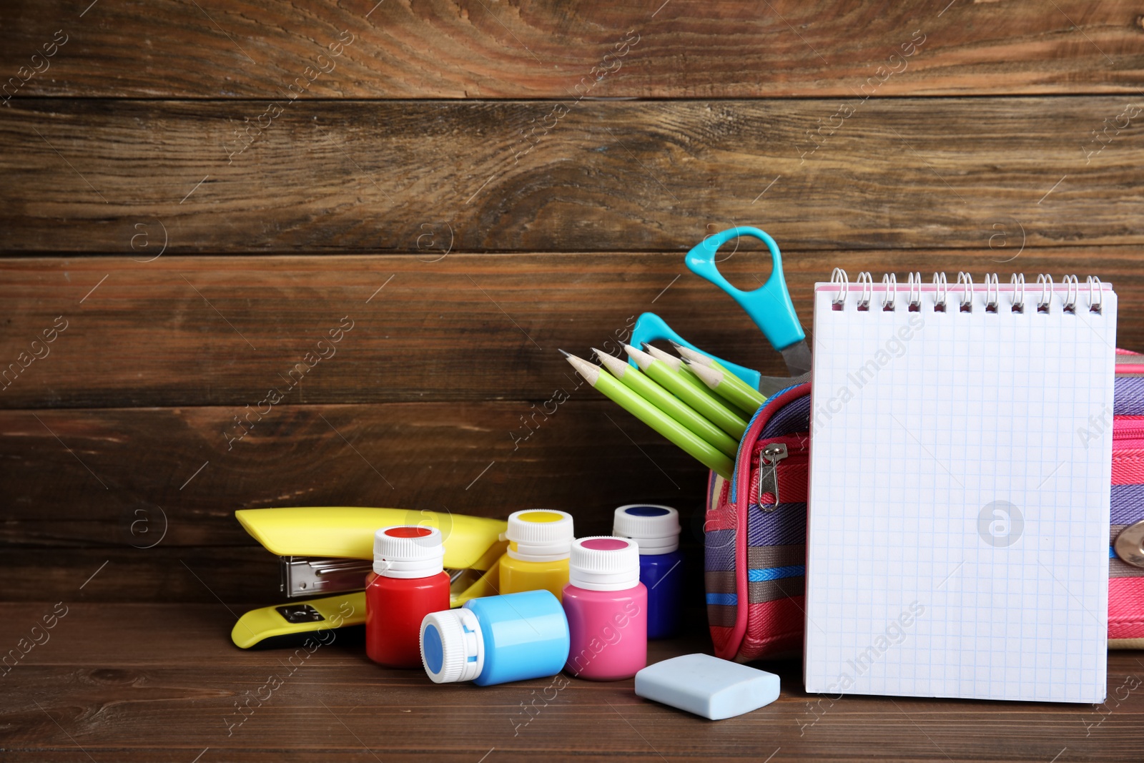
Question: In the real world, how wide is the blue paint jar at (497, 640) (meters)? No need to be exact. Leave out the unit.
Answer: 0.03

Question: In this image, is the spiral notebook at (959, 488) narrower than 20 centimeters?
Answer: Yes

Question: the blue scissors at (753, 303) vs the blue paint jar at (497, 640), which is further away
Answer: blue scissors

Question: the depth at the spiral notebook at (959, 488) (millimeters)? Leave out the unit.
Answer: 453

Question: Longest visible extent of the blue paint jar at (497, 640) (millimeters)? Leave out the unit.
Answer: 51

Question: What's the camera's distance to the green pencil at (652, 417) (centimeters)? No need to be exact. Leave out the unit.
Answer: 49

